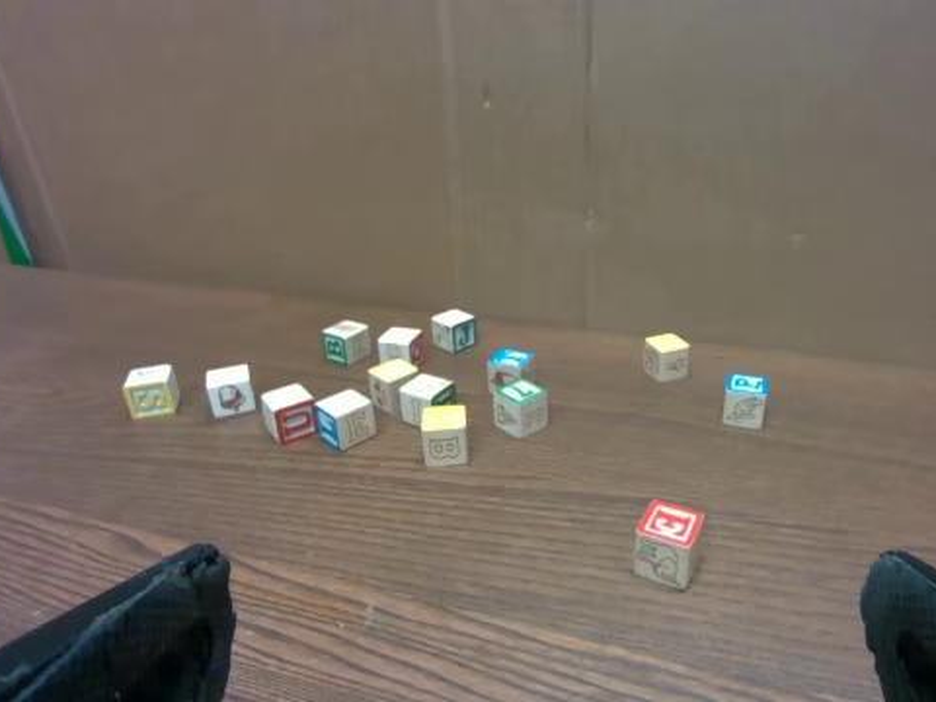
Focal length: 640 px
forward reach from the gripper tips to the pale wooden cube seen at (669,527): 19.3 centimetres
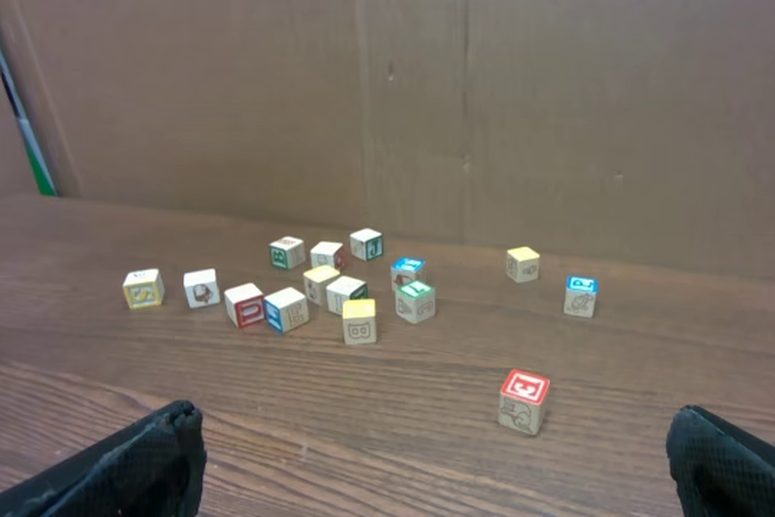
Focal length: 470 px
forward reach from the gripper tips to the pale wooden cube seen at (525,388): 19.4 centimetres
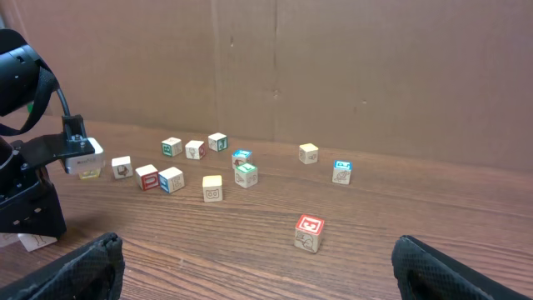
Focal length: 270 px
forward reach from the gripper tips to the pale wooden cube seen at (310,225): 19.4 centimetres
